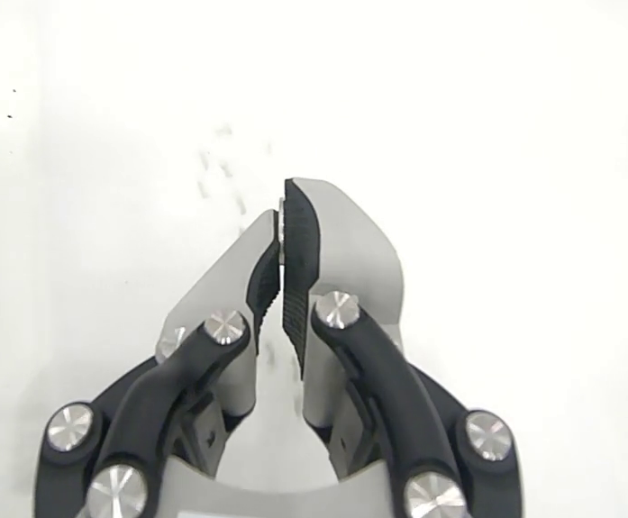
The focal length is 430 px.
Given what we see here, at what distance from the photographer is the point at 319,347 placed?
8.6 cm

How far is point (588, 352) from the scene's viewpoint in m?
0.191

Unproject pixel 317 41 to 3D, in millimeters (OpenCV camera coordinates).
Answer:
(3, -106, 203)

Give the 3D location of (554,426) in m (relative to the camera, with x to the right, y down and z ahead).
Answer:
(0.090, 0.063, 0.180)

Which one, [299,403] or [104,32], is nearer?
[299,403]

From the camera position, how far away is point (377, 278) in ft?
0.325

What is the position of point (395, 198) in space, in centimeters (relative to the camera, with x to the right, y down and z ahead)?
(3.5, -2.6, 18.9)

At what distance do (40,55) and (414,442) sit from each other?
0.213m

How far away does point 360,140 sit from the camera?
0.193m

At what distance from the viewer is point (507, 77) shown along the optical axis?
0.722 ft

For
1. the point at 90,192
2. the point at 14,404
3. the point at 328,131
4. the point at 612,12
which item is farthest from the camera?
the point at 612,12

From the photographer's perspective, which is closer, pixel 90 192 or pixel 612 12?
pixel 90 192

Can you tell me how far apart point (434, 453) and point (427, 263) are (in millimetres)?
123

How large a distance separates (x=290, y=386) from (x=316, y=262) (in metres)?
0.079

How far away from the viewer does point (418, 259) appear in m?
0.184

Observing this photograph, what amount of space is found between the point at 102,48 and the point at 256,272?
153 millimetres

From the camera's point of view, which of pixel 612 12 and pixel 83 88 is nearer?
pixel 83 88

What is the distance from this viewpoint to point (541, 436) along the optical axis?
0.584 ft

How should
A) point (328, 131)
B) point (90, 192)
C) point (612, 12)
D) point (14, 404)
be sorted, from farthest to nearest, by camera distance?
point (612, 12) → point (328, 131) → point (90, 192) → point (14, 404)

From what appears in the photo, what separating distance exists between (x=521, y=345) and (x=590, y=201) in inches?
3.12

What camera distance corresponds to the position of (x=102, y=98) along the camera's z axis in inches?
6.87

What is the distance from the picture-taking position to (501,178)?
0.203 m

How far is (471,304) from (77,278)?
155 millimetres
